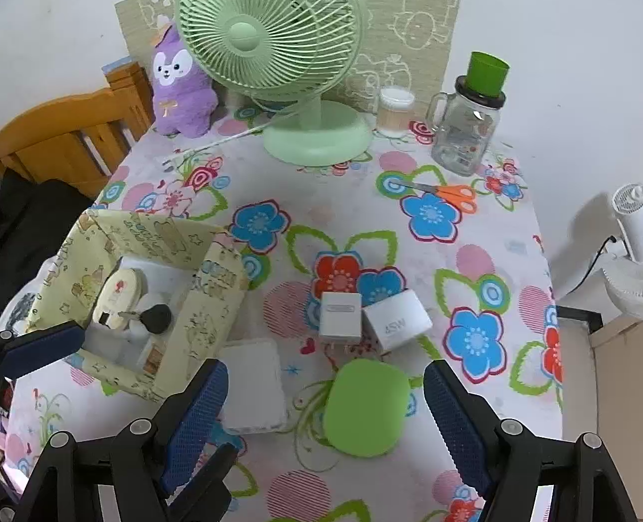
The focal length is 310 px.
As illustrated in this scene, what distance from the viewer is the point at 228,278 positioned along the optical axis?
0.271 m

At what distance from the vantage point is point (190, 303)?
8.53 inches

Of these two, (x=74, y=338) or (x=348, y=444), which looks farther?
(x=348, y=444)

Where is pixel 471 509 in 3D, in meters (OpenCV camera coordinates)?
(0.145, 0.235, 0.196)

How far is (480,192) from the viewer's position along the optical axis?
1.337ft

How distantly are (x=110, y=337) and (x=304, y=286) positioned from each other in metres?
0.238

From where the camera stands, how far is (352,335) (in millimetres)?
275

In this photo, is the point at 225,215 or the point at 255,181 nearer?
the point at 225,215

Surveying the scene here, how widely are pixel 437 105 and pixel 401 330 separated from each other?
1.078 ft

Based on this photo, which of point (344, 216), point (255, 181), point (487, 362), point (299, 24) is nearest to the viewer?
point (299, 24)

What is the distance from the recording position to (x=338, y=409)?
25.6 cm

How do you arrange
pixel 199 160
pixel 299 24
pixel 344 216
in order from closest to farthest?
pixel 299 24 → pixel 344 216 → pixel 199 160

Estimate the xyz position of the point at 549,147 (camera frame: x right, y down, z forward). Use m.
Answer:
(0.458, -0.241, 0.468)

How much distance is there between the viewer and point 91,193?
77.2cm

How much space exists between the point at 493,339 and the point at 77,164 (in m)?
1.055

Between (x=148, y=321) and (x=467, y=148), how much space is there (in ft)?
1.465

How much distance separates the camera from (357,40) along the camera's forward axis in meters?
0.245

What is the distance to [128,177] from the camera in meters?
0.443

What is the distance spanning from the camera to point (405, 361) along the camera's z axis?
28.3 cm

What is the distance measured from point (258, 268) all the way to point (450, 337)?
0.222 metres

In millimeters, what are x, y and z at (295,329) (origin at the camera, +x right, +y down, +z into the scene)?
(-26, 69, 302)

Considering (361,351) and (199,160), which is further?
(199,160)
